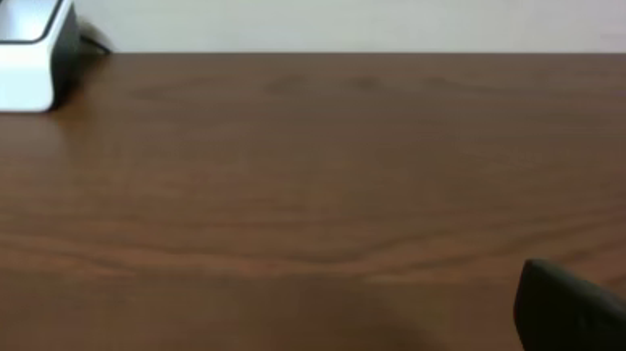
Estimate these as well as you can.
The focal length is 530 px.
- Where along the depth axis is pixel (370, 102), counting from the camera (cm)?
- The camera is 50.0 centimetres from pixel (370, 102).
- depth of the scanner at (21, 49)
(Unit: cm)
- It's roughly 42.1 centimetres from the lens.
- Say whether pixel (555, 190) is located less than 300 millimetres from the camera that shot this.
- No
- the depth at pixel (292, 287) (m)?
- I'd estimate 0.309 metres.
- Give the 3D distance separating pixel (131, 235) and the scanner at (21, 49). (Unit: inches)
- Looks like 8.7 inches.
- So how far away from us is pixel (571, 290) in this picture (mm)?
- 89 millimetres.
